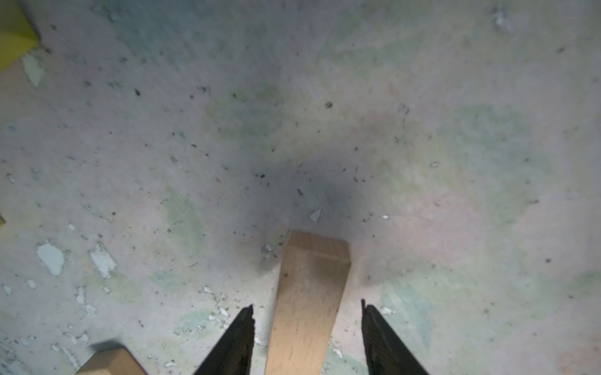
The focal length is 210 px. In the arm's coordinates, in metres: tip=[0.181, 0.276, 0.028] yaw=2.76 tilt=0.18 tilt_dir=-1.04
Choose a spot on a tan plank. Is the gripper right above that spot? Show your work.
Tan plank: at (309, 292)
Where the gripper would land: (304, 314)
Gap right in the image ~ 0.003 m
Gap up in the image ~ 0.012 m
Image right, in the arm's axes = (cos(yaw), sin(yaw)) = (cos(2.76), sin(2.76)) = (-0.928, 0.372)
Image up, in the arm's axes = (-sin(yaw), cos(yaw)) = (-0.372, -0.928)
Move = gap right * image right + gap up * image up = 0.003 * (-0.928, 0.372) + 0.012 * (-0.372, -0.928) = (-0.007, -0.010) m
Goal = tip + move = (0.181, 0.276) + (-0.007, -0.010) = (0.174, 0.266) m
Distance to move = sqrt((-0.007)**2 + (-0.010)**2) = 0.012 m
Lined up (within 0.02 m)? 0.012 < 0.02, so yes
